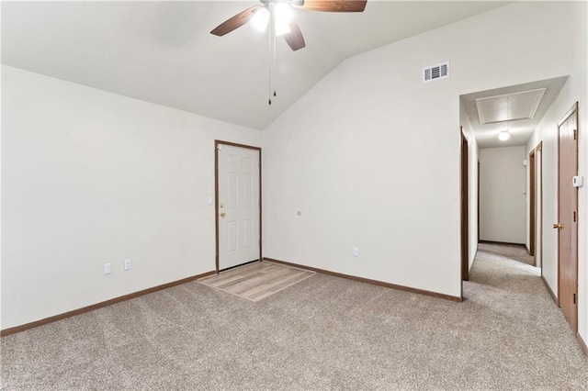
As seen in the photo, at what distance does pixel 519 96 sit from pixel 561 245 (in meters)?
1.70

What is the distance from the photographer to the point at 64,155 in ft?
9.25

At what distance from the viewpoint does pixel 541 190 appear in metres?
4.05

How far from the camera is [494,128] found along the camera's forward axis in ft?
15.7

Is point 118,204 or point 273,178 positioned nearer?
point 118,204

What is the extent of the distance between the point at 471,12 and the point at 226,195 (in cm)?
389

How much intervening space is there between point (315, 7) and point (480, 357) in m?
2.88

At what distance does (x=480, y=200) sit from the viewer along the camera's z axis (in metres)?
7.01

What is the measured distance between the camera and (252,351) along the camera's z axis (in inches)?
86.5

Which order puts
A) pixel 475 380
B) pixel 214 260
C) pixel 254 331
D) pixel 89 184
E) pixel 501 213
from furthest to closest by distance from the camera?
pixel 501 213 → pixel 214 260 → pixel 89 184 → pixel 254 331 → pixel 475 380

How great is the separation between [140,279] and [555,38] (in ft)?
16.8

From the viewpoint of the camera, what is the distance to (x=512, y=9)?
2.77 metres

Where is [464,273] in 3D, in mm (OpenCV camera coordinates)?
(2395, 1104, 3881)

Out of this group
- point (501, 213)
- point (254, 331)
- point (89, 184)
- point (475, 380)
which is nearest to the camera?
point (475, 380)

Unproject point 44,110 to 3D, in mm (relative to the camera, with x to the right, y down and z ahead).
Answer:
(-2436, -830, 2697)

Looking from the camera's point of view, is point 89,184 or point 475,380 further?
point 89,184

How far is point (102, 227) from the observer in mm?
3094

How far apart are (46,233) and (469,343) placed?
13.1ft

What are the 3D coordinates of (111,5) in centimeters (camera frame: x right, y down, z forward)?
(-152, -159, 230)

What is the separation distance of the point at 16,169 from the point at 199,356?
93.4 inches

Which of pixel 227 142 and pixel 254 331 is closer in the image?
pixel 254 331

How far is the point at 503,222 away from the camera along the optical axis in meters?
6.73

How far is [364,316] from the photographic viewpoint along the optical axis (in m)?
2.81
